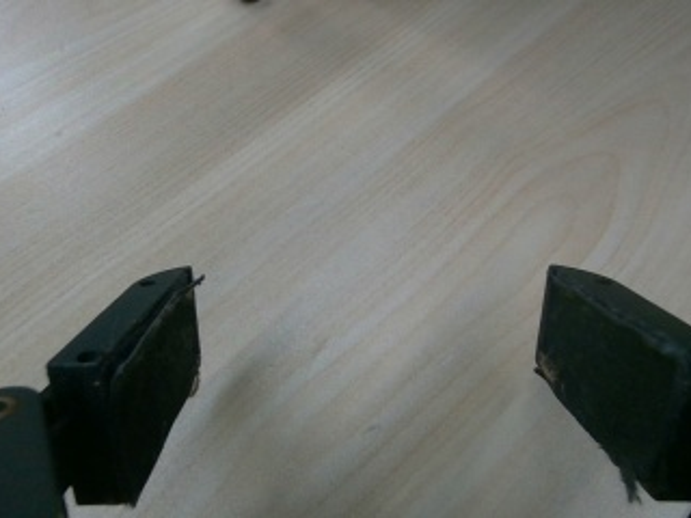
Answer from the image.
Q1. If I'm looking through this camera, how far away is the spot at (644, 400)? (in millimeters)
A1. about 68 millimeters

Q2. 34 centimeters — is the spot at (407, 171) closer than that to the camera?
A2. yes

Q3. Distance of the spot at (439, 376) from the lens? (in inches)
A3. about 4.5 inches

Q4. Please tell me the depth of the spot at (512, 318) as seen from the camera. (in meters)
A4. about 0.122 meters

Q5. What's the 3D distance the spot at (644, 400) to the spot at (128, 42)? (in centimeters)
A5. about 19.2 centimeters

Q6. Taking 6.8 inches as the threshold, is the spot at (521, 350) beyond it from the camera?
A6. no

